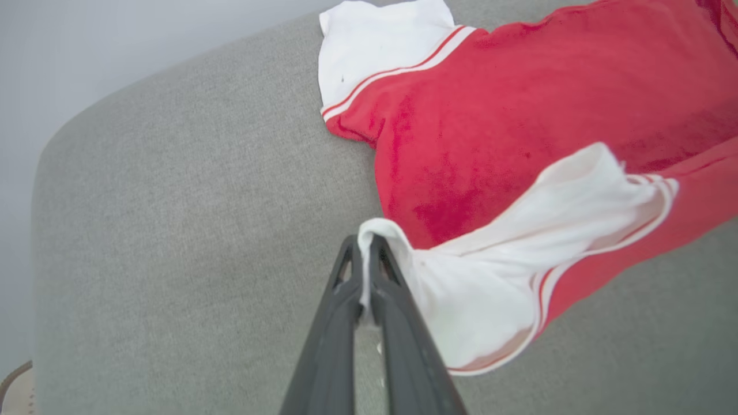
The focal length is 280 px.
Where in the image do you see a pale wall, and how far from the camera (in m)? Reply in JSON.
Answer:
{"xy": [70, 57], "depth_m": 0.370}

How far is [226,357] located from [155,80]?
0.306 m

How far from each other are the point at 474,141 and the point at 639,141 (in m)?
0.132

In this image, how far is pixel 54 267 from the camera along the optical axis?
0.265 meters

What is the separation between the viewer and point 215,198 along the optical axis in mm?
251

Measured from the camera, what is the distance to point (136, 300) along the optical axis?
0.770ft

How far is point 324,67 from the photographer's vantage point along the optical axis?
0.923 feet

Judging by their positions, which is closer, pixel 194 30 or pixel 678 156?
pixel 678 156

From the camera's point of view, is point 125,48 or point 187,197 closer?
point 187,197

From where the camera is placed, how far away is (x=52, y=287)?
0.848 ft

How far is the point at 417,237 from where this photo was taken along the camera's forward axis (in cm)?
21.6

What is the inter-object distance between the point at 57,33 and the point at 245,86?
0.294 metres

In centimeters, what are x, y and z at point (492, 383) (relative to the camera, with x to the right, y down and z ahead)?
(8.8, 13.2, 19.2)

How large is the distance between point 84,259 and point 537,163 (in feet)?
1.357

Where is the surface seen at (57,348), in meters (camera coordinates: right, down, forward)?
(-0.279, 0.140, 0.238)

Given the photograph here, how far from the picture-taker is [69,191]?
290 millimetres

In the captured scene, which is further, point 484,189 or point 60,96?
point 60,96

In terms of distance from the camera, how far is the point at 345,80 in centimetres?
27.0
